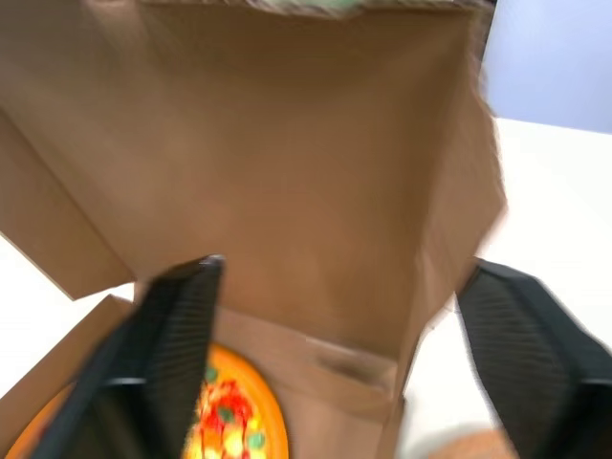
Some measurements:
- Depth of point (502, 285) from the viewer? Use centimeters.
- Approximately 7.6 cm
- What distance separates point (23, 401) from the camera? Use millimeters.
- Approximately 228 mm
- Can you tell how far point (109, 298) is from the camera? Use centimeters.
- Approximately 27.3 cm
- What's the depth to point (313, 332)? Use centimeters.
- Approximately 23.7 cm
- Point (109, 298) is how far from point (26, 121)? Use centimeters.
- Approximately 14.1 cm
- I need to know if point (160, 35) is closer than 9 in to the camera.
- Yes
